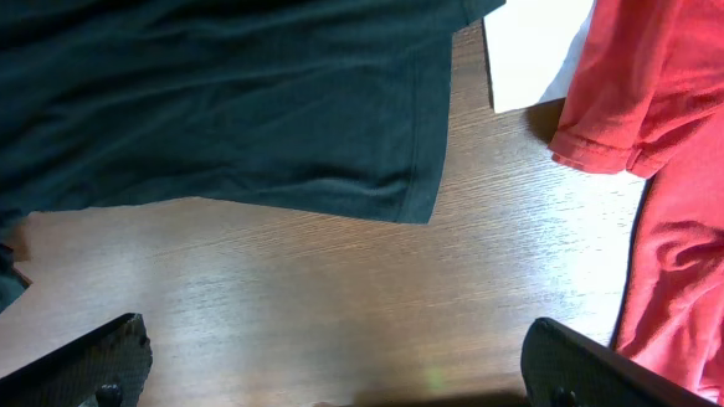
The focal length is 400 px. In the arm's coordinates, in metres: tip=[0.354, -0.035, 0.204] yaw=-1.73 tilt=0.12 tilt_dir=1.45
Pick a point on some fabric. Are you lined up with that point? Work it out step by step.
Fabric: pixel (646, 86)
Where the gripper would land: (374, 115)
Offset right in the image ≈ 0.151 m
Offset up in the image ≈ 0.031 m
Image right, in the arm's axes = (cos(yaw), sin(yaw)) = (cos(-1.73), sin(-1.73)) = (-0.159, -0.987)
Image up, in the arm's axes = (-sin(yaw), cos(yaw)) = (0.987, -0.159)
Move = offset right * image right + offset up * image up = 0.151 * (-0.159, -0.987) + 0.031 * (0.987, -0.159) = (0.007, -0.154) m
New position = tip + move = (0.354, -0.035) + (0.007, -0.154) = (0.361, -0.189) m
Distance to move = sqrt(0.007^2 + (-0.154)^2) = 0.154 m
Lined up (within 0.02 m)? 0.154 >= 0.02, so no
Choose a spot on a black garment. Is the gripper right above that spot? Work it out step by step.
Black garment: pixel (149, 84)
Where the gripper would land: (374, 115)
Offset right in the image ≈ -0.166 m
Offset up in the image ≈ 0.018 m
Image right, in the arm's axes = (cos(yaw), sin(yaw)) = (cos(-1.73), sin(-1.73)) = (-0.159, -0.987)
Image up, in the arm's axes = (-sin(yaw), cos(yaw)) = (0.987, -0.159)
Move = offset right * image right + offset up * image up = -0.166 * (-0.159, -0.987) + 0.018 * (0.987, -0.159) = (0.044, 0.161) m
New position = tip + move = (0.354, -0.035) + (0.044, 0.161) = (0.398, 0.126) m
Distance to move = sqrt(0.044^2 + 0.161^2) = 0.167 m
Lined up (within 0.02 m)? 0.167 >= 0.02, so no
